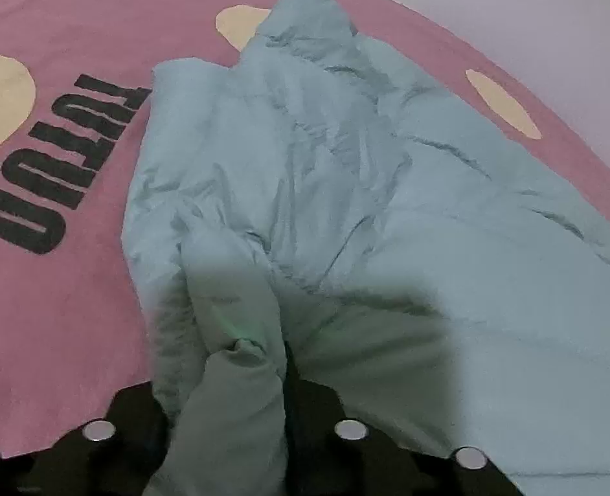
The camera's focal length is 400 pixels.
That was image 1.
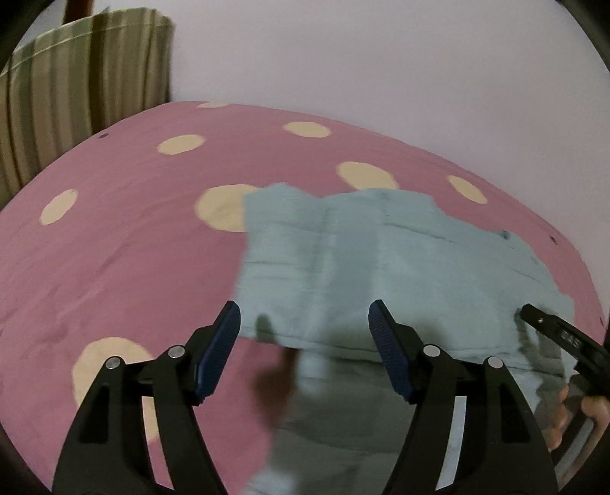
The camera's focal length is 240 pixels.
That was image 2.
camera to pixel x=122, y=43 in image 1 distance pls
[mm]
202

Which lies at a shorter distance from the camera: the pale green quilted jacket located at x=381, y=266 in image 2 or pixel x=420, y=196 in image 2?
pale green quilted jacket located at x=381, y=266 in image 2

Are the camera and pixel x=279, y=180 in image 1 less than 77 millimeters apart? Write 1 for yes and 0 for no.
0

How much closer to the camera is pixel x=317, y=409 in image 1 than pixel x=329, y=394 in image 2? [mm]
62

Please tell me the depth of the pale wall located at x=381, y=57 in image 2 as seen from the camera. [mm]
450

